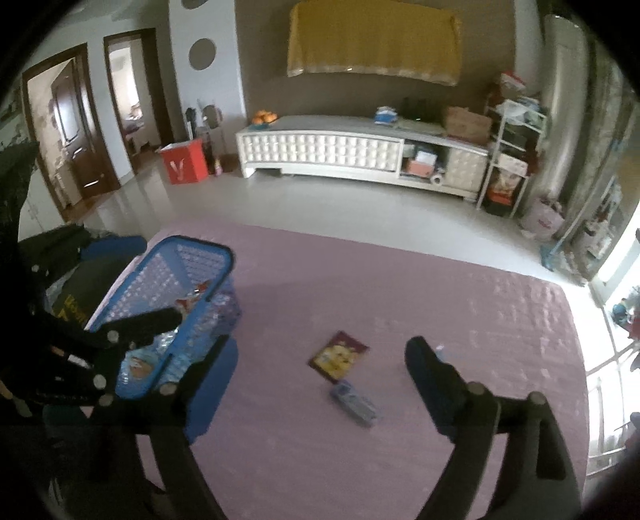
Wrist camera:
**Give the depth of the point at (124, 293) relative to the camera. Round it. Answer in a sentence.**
I'd say 12 inches.

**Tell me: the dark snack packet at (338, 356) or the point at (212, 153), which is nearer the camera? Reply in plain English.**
The dark snack packet at (338, 356), by the look of it.

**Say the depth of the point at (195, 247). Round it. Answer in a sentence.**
The point at (195, 247) sits about 14 inches away.

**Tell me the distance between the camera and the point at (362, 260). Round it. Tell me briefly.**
19 inches from the camera.

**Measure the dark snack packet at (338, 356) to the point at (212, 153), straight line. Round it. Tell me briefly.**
Approximately 83 inches.

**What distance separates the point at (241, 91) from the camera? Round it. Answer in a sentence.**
Its depth is about 58 inches.

